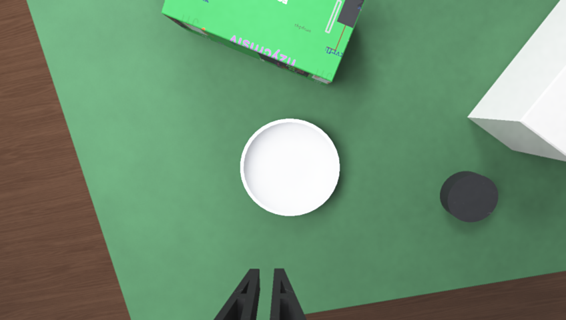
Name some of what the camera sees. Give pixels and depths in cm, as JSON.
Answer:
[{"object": "cap", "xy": [468, 196], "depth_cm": 31.9}, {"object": "box", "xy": [275, 30], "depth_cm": 25.2}, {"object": "bowl", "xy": [290, 167], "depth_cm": 33.2}]

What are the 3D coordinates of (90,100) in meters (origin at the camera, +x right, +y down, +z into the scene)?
(-0.205, -0.064, 0.328)

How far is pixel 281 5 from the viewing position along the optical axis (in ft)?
0.815

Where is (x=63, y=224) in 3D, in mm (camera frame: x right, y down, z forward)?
(-735, 215, 1030)

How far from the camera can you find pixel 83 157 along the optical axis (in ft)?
1.114

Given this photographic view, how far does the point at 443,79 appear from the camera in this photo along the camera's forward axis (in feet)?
1.035

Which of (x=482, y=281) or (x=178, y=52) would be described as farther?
(x=482, y=281)

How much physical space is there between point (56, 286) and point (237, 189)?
3.664 ft

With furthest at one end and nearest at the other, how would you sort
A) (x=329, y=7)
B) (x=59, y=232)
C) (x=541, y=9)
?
(x=59, y=232)
(x=541, y=9)
(x=329, y=7)

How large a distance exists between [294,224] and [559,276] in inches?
46.11

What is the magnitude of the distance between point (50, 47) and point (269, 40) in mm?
239

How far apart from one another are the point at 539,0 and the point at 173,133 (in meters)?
0.390

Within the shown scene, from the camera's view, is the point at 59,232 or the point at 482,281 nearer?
the point at 482,281

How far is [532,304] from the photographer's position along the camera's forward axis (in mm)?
1043

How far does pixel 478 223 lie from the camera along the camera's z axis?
1.123 feet

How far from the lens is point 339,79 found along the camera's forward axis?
12.52 inches

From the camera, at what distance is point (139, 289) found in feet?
1.205

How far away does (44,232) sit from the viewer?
3.403 ft
